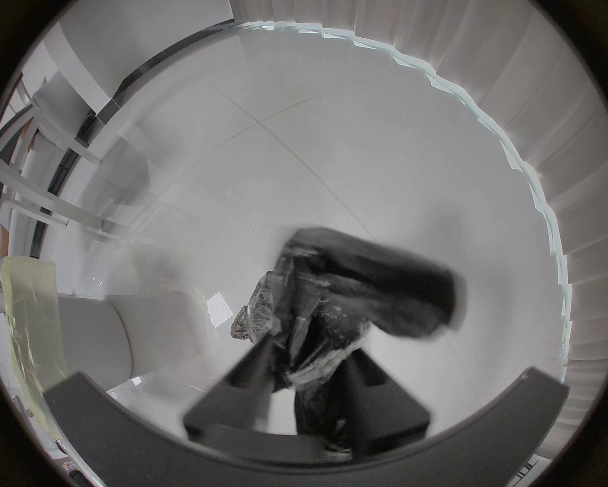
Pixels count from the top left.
(1) How far from the camera would you say the spot at 436,127 is?
Solution: 263 millimeters
(2) How much deeper does the spot at 294,98 sit in the image than the spot at 317,242?
Solution: 73 millimeters
(3) Is it the spot at 439,335 or the spot at 295,131 that's farther from the camera?
Solution: the spot at 295,131
